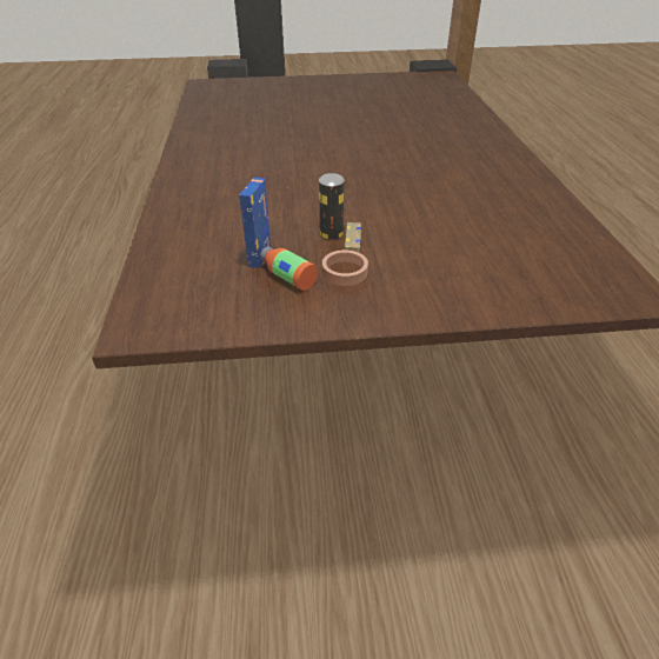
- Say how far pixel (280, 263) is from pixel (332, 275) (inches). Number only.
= 4.1
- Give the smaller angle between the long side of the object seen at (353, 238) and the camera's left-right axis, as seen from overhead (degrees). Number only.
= 86
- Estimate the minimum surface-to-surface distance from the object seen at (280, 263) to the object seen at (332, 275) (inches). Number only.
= 0.7
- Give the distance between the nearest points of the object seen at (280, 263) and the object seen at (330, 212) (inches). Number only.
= 5.0
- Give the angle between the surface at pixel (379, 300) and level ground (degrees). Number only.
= 0
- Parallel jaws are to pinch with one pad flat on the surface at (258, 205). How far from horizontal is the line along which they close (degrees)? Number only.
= 0
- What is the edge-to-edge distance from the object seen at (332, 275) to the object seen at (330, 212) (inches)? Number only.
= 3.0
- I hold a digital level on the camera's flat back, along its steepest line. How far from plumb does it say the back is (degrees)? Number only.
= 41
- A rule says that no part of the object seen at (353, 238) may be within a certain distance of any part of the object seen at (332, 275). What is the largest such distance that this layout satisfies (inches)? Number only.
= 0.8
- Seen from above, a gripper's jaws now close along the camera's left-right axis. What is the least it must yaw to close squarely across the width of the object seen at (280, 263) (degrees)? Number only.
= 46
